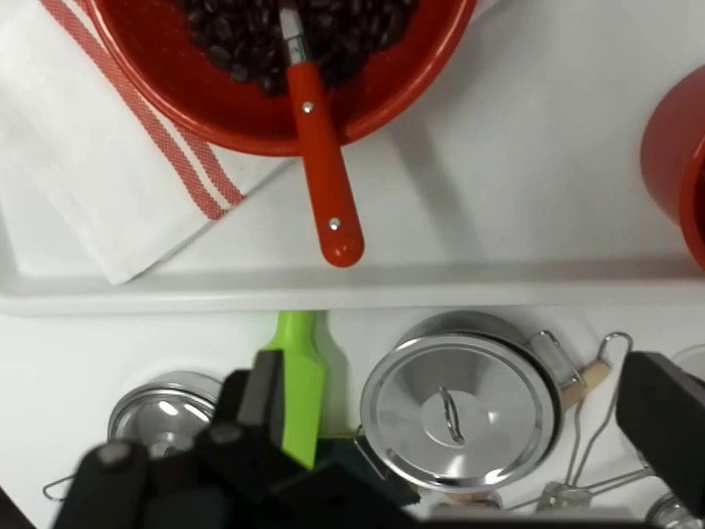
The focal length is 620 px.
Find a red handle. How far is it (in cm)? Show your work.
Position in the image: (319, 141)
Opposite edges: (303, 63), (347, 266)
Apparent span = sqrt((347 - 303)**2 + (266 - 63)**2) = 208 px
Physical span ~ 9.0 cm
Depth = focal length * physical span / apparent span = 620 * 9.0 / 208 = 26.8 cm
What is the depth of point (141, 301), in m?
0.37
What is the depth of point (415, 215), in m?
0.34
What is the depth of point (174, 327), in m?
0.40
